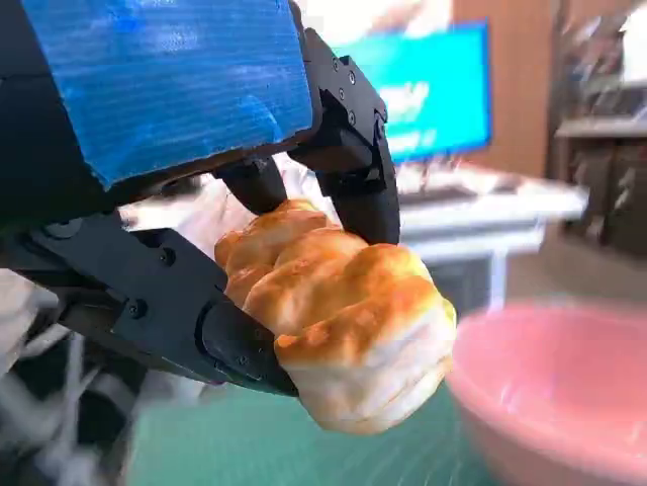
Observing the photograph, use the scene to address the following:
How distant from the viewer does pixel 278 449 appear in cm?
34.8

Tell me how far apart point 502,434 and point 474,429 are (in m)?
0.029

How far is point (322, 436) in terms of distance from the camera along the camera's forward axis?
1.177 feet

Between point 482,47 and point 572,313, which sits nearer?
point 572,313

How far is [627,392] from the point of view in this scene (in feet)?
1.018

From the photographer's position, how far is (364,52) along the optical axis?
1062 mm

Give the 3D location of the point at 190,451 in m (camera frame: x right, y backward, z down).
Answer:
(-0.118, -0.352, 0.184)

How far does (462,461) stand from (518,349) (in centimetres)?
10.7

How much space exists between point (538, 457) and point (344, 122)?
21.9cm

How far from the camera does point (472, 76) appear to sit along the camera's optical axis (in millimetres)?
1084

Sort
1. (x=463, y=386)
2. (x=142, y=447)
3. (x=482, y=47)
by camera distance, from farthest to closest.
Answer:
(x=482, y=47), (x=142, y=447), (x=463, y=386)

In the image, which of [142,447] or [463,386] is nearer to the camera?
[463,386]

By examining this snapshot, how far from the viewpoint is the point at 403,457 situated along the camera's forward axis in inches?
12.98

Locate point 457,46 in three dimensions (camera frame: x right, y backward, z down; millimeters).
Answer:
(365, -1064, -539)

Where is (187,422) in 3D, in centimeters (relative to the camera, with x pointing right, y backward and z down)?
(-13.3, -38.9, 17.5)

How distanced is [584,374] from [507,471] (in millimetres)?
138

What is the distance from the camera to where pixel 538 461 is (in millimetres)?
221

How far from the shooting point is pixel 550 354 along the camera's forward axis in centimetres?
34.9

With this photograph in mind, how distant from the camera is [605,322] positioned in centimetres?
33.4

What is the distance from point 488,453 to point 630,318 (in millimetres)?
175

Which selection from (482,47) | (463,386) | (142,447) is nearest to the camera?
(463,386)

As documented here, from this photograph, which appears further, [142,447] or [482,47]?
[482,47]

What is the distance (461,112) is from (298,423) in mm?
1001
